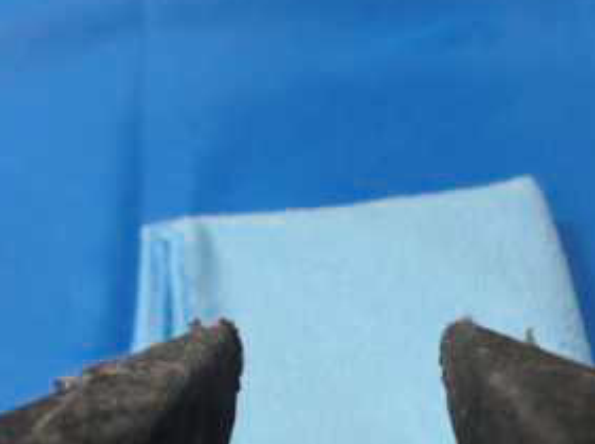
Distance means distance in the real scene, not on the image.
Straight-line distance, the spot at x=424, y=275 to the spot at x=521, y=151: 8.7 cm.
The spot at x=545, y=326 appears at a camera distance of 43.4 cm.
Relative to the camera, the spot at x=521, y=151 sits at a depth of 51.2 cm.
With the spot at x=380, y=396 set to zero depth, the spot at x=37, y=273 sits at 7.2 cm.
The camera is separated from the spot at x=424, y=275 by 45.0 cm.
